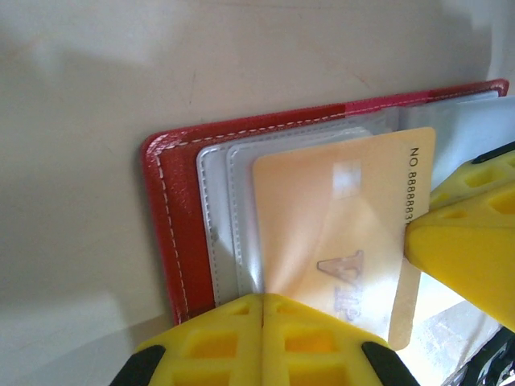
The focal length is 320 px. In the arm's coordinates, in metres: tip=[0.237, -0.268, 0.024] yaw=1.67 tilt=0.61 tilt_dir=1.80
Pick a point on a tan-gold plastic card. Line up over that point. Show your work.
Tan-gold plastic card: at (330, 233)
Where the gripper would land: (250, 297)
Offset right in the picture ~ 0.019 m
Offset up in the picture ~ 0.022 m
Picture right, in the arm's axes = (cos(yaw), sin(yaw)) = (cos(1.67), sin(1.67)) = (-0.099, 0.995)
Picture up, in the arm's axes = (-sin(yaw), cos(yaw)) = (-0.995, -0.099)
Move = offset right * picture right + offset up * picture up = 0.019 * (-0.099, 0.995) + 0.022 * (-0.995, -0.099) = (-0.024, 0.017) m
New position = tip + move = (0.237, -0.268) + (-0.024, 0.017) = (0.213, -0.251) m
Distance to move = sqrt((-0.024)**2 + 0.017**2) = 0.029 m
Lined up to begin with (within 0.02 m)? 0.029 >= 0.02, so no
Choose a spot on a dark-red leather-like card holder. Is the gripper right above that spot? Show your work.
Dark-red leather-like card holder: at (167, 216)
Where the gripper would land: (250, 297)
Offset right in the picture ~ -0.023 m
Offset up in the picture ~ 0.037 m
Picture right, in the arm's axes = (cos(yaw), sin(yaw)) = (cos(1.67), sin(1.67)) = (-0.099, 0.995)
Picture up, in the arm's axes = (-sin(yaw), cos(yaw)) = (-0.995, -0.099)
Move = offset right * picture right + offset up * picture up = -0.023 * (-0.099, 0.995) + 0.037 * (-0.995, -0.099) = (-0.035, -0.027) m
New position = tip + move = (0.237, -0.268) + (-0.035, -0.027) = (0.202, -0.295) m
Distance to move = sqrt((-0.035)**2 + (-0.027)**2) = 0.044 m
Lined up (within 0.02 m)? 0.044 >= 0.02, so no
